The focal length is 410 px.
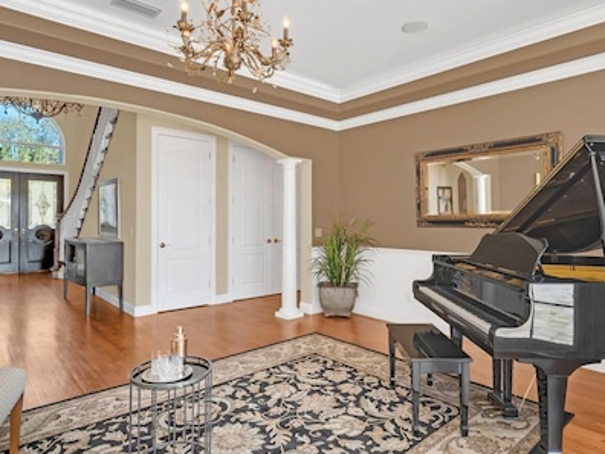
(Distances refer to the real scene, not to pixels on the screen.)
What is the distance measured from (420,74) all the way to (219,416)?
3.88 metres

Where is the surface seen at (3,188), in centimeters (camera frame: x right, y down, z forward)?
(-693, -90, 957)

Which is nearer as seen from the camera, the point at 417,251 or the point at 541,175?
the point at 541,175

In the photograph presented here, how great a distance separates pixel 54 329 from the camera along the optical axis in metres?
4.75

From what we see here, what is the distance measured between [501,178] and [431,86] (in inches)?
49.2

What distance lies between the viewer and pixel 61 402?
2895 millimetres

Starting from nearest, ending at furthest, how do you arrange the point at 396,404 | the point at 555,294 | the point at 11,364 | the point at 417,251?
the point at 555,294, the point at 396,404, the point at 11,364, the point at 417,251

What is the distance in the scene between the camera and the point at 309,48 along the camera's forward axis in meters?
4.06

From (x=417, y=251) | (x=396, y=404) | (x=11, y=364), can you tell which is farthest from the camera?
(x=417, y=251)

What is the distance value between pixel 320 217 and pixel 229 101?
2034 millimetres

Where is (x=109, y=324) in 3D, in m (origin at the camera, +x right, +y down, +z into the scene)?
(-2.32, 1.17, 4.99)

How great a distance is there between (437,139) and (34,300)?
634 cm

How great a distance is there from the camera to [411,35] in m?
3.79

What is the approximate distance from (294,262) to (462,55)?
315 centimetres

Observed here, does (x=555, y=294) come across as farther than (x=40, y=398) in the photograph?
No

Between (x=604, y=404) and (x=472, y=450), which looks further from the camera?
(x=604, y=404)

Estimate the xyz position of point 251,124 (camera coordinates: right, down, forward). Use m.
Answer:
(-0.61, -1.23, 4.90)

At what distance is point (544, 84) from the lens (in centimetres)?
389

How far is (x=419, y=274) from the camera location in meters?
4.87

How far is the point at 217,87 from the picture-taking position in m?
4.45

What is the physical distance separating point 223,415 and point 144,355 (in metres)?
1.55

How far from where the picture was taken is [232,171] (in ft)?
21.1

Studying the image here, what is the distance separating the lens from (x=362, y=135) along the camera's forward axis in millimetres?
5657
